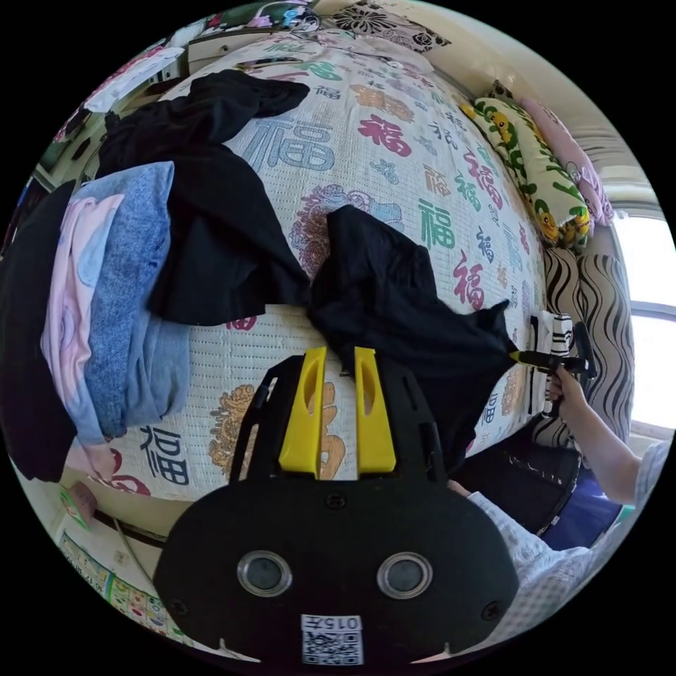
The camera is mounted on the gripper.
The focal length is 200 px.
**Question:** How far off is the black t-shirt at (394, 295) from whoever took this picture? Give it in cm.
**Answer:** 25.5 cm.

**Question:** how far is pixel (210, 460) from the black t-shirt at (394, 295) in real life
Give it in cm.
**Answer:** 33.1 cm.

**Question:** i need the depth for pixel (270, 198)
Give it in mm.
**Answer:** 207 mm.

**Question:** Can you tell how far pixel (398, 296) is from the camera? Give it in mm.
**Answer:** 258 mm.

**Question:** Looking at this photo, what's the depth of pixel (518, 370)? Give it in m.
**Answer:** 0.496 m.

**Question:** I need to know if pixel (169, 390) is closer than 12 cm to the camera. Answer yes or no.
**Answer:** No.

